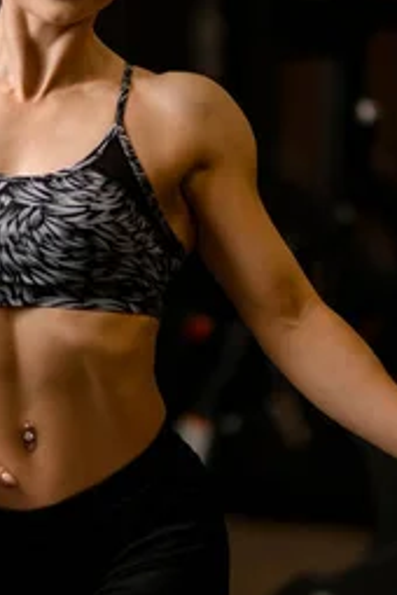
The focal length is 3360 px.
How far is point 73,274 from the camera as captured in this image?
11.5ft

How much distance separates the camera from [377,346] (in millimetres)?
9105

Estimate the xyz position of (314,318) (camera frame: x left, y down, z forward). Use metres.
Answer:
(-0.13, 0.02, 3.66)

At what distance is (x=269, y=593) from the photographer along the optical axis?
26.5 feet

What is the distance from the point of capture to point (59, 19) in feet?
11.5

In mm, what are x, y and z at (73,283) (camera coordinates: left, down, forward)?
(131, -15, 3530)

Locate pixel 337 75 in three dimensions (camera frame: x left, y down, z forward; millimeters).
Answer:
(-418, -668, 10120)

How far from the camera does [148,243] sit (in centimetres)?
357

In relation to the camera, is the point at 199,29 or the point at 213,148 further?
the point at 199,29

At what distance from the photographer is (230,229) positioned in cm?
363

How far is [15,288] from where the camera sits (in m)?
3.54

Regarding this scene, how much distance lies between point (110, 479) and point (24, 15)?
0.51 m

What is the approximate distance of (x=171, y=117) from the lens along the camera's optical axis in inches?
142

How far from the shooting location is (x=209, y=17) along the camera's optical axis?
14.0 metres

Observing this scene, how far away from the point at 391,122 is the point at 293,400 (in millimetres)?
4339

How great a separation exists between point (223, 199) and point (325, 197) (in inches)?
214

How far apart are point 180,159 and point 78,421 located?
30 cm

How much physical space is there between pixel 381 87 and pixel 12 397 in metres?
10.9

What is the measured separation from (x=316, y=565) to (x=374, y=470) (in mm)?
2175
